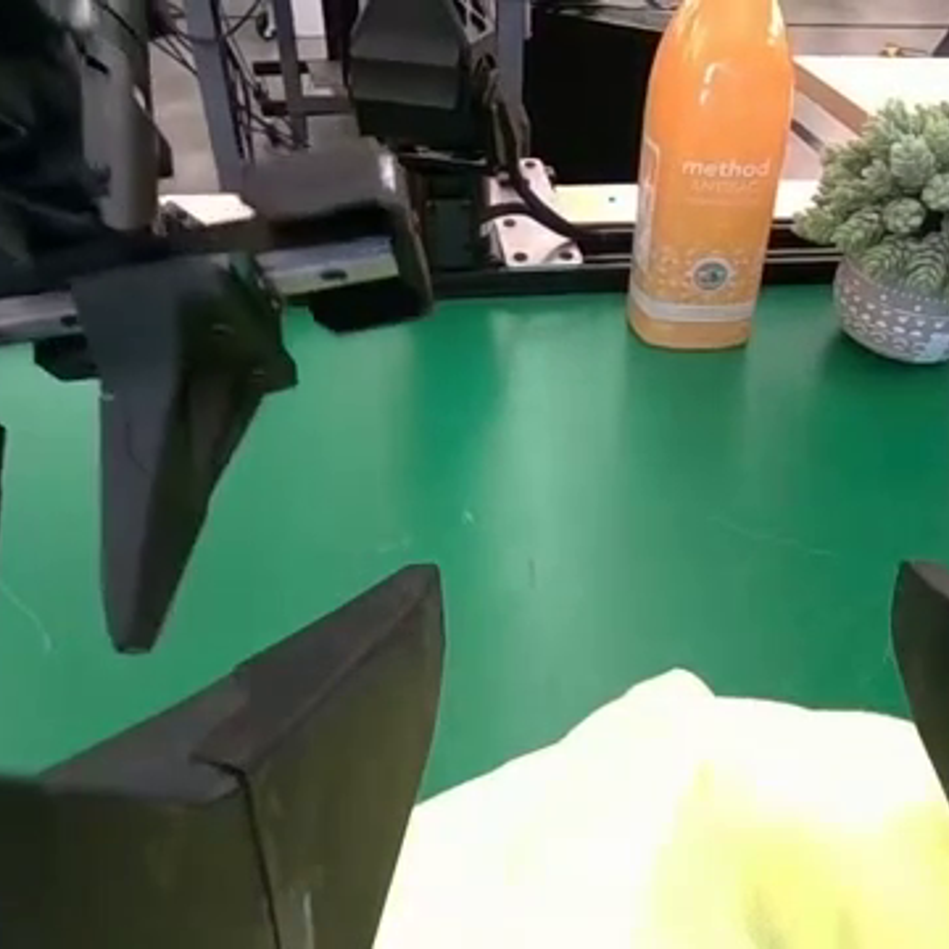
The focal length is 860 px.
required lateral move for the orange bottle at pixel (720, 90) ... right
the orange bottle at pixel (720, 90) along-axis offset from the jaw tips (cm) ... 37
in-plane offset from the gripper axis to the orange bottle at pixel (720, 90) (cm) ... 6 to the right, then 8 up
